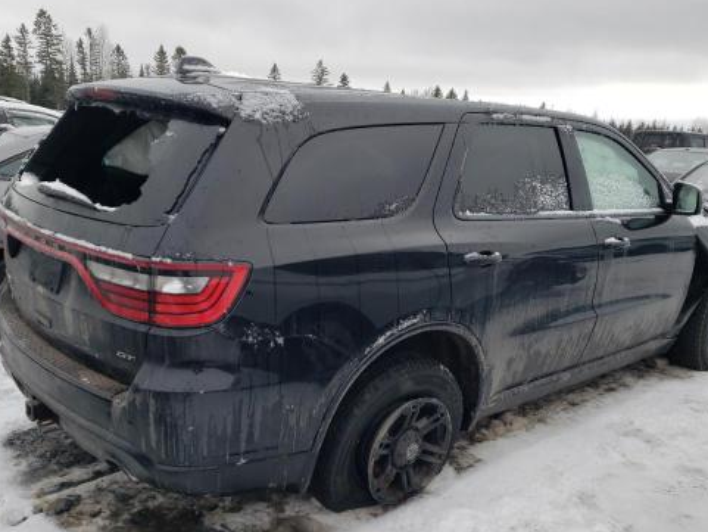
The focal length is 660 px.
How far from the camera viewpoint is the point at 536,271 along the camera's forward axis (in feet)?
10.7

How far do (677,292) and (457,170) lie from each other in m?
2.40

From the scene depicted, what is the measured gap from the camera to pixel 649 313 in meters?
4.28

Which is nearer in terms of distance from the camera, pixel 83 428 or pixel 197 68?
pixel 83 428

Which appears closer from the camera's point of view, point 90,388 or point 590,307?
point 90,388

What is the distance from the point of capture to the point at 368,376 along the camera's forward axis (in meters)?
2.71

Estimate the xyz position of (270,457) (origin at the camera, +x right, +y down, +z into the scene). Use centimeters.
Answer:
(-31, 70, 238)

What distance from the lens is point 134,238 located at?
2148 millimetres

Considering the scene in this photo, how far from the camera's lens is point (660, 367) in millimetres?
5045

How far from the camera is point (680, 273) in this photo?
4.47 m

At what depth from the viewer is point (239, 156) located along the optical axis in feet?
7.40

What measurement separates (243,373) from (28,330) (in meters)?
1.17

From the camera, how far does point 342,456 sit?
2669mm

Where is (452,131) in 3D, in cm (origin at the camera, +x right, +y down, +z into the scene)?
(44, -60, 300)

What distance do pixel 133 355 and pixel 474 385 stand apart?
66.0 inches

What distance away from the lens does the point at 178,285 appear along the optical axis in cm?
208

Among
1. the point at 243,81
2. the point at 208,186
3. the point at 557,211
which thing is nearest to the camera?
the point at 208,186

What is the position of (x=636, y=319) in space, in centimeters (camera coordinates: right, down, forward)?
(177, 33, 416)

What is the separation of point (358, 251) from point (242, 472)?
36.1 inches

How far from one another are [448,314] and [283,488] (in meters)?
1.00

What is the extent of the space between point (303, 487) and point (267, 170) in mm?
1239

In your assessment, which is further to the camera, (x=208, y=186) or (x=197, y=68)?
(x=197, y=68)

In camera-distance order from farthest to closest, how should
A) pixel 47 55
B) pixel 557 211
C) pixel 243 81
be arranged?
pixel 47 55 > pixel 557 211 > pixel 243 81
